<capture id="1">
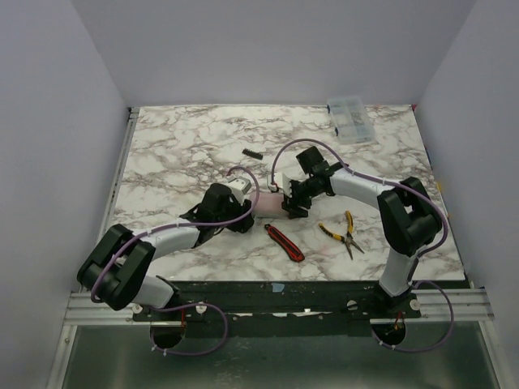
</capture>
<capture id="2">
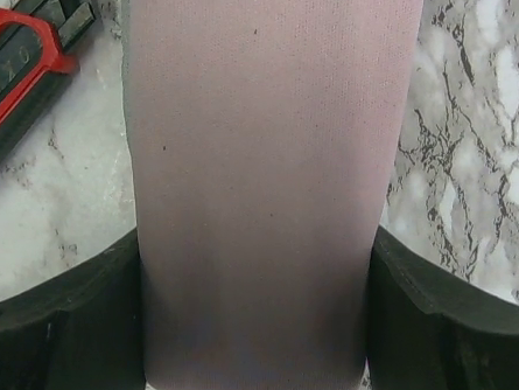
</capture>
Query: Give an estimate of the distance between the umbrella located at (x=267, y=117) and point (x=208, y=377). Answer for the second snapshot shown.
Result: Around 2.7 in.
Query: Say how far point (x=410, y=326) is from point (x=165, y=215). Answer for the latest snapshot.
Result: They're about 2.3 in apart.
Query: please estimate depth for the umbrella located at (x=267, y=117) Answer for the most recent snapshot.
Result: The depth is 3.9 in.
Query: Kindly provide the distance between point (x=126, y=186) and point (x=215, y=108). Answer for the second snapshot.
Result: The distance is about 3.1 in.
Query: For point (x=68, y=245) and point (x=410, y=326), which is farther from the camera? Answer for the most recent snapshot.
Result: Point (x=68, y=245) sits farther back.
